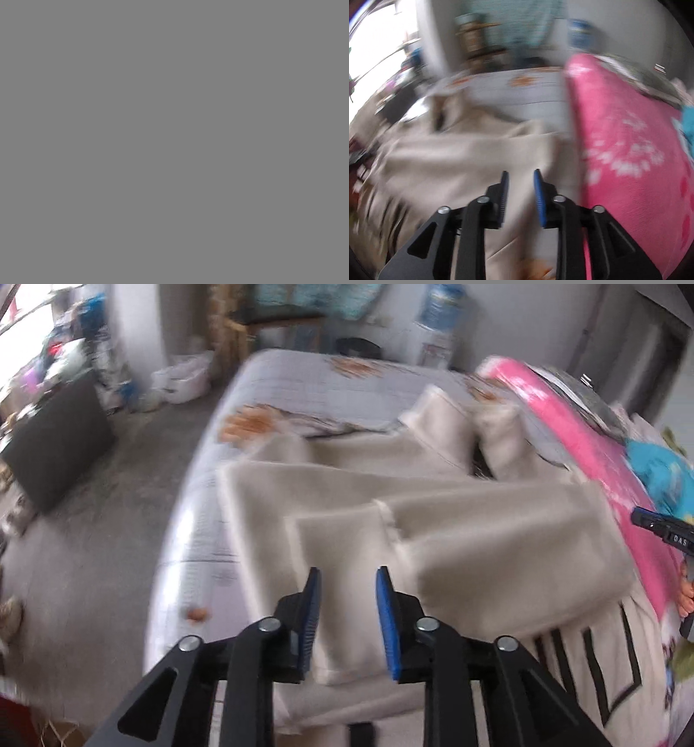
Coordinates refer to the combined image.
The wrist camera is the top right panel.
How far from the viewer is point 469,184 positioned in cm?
17.2

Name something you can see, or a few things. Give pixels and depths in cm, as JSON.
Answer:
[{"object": "pink blanket", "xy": [629, 151], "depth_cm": 16.1}]

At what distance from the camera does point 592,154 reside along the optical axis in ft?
0.64

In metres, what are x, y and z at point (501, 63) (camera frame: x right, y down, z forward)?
(-0.227, -0.998, 1.446)

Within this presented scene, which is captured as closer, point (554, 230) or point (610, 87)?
point (554, 230)

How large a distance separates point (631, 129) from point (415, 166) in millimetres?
416

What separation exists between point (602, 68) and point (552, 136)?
0.36 meters

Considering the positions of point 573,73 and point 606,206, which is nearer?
point 606,206

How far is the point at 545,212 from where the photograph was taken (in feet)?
0.22

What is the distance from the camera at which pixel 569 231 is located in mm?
49

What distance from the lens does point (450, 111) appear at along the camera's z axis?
0.25 metres

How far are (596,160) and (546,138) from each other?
88 millimetres

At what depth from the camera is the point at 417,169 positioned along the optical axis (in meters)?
0.19

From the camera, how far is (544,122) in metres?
0.25

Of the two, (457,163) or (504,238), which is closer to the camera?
(504,238)

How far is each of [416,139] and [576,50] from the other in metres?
1.65

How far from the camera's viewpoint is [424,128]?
0.907ft

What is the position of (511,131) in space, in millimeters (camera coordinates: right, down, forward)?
(-15, -21, 236)
